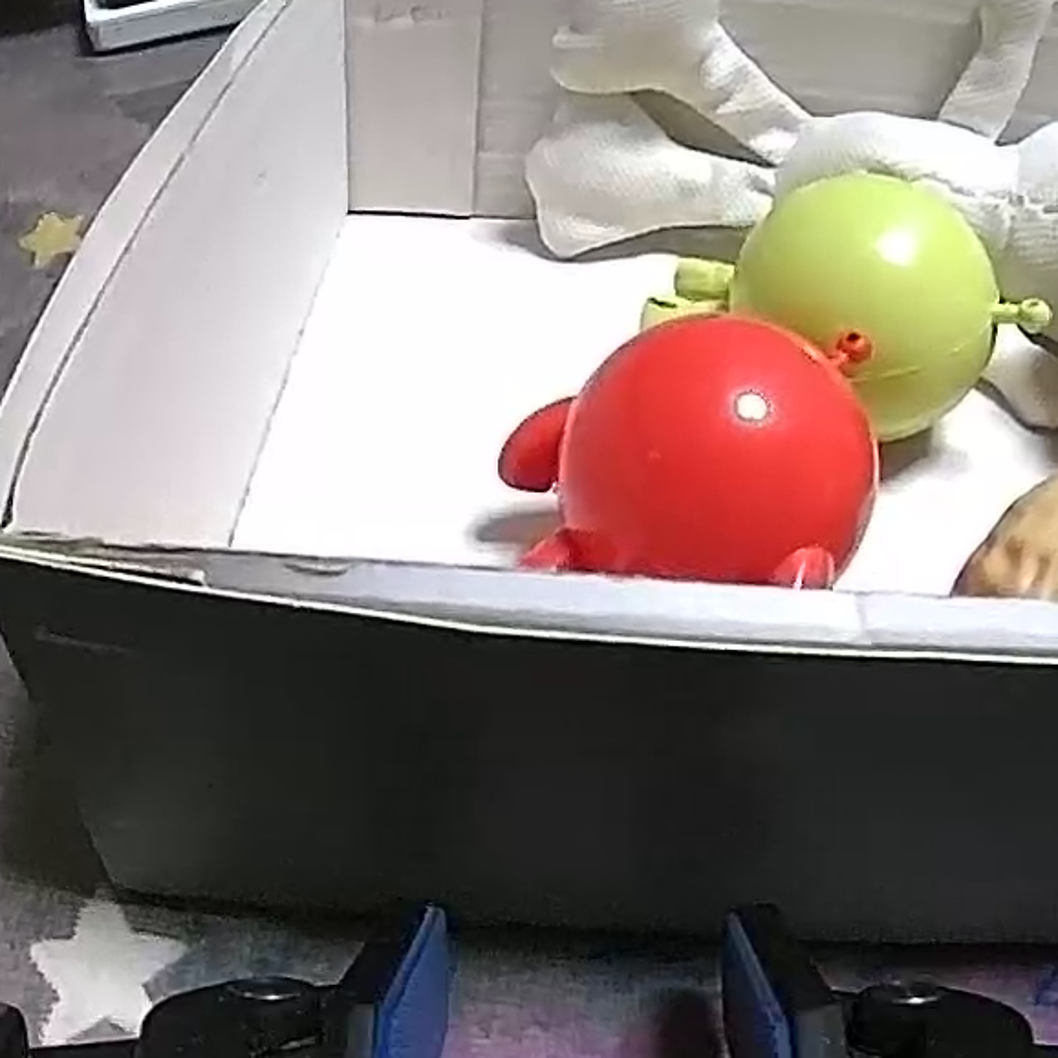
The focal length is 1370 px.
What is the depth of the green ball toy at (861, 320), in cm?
24.4
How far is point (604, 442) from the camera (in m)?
0.197
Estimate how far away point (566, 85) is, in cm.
27.7
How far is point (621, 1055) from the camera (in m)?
0.179
